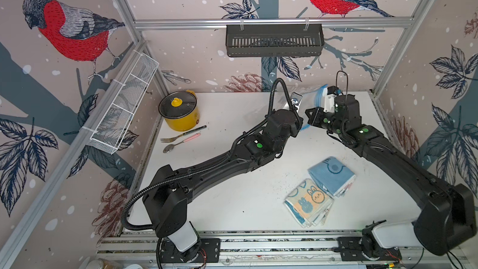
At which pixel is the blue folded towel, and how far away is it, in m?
(332, 174), 0.904 m
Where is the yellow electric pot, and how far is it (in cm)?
(179, 109), 109.0 cm
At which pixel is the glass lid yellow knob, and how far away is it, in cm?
(178, 104), 99.6 cm
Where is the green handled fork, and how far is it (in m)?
(164, 140), 1.029 m
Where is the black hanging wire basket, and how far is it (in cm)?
(241, 42), 94.8 cm
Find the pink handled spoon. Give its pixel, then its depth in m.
(170, 147), 1.015 m
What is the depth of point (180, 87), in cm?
124.6
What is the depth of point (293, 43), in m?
1.069
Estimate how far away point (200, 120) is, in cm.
112.0
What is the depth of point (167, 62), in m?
1.115
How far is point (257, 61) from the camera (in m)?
1.128
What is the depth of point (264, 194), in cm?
87.3
